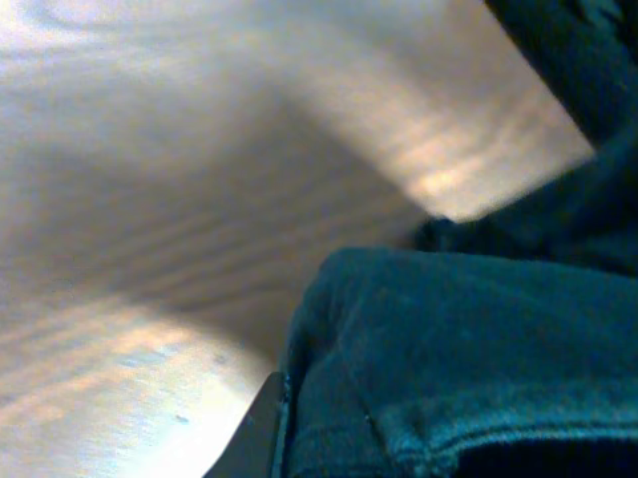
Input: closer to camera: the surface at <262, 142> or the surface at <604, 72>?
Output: The surface at <262, 142> is in front.
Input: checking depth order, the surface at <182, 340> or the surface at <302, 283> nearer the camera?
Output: the surface at <182, 340>
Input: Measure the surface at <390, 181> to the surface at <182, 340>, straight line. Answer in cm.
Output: 19.2 cm
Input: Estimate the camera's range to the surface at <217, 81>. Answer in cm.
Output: 31.2 cm or so.
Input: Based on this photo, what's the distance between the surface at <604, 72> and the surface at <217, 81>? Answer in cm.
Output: The distance is about 34.9 cm.
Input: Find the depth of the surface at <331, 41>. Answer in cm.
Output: The surface at <331, 41> sits about 36.5 cm away.
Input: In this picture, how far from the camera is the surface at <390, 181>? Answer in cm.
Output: 33.8 cm, roughly.
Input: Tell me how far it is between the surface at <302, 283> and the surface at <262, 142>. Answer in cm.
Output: About 10.6 cm.
